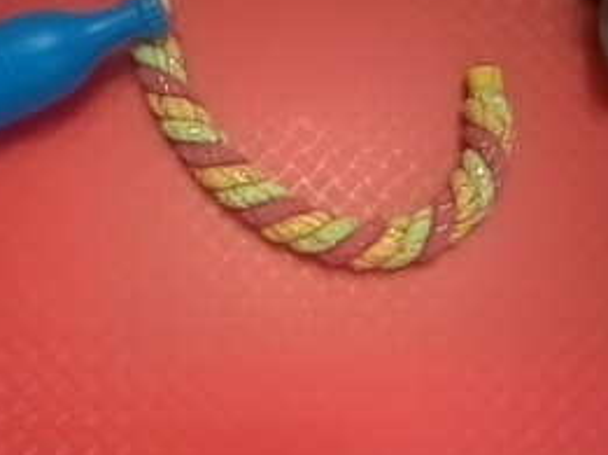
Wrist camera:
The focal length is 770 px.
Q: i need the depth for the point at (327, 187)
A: The distance from the camera to the point at (327, 187) is 295 millimeters.
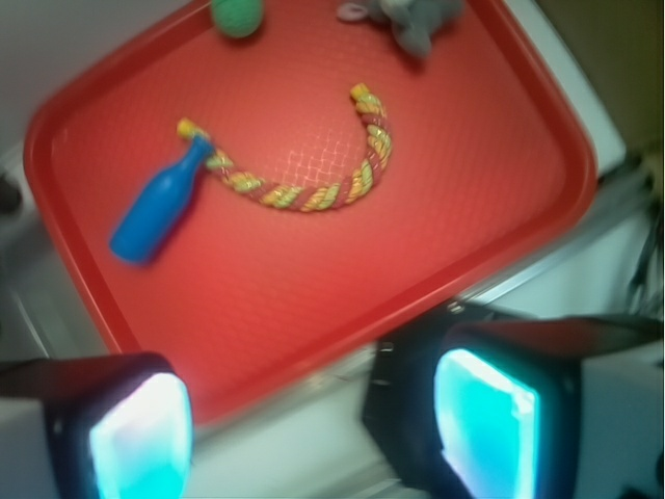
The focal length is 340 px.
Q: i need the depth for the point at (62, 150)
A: The distance from the camera to the point at (62, 150) is 282 millimeters.
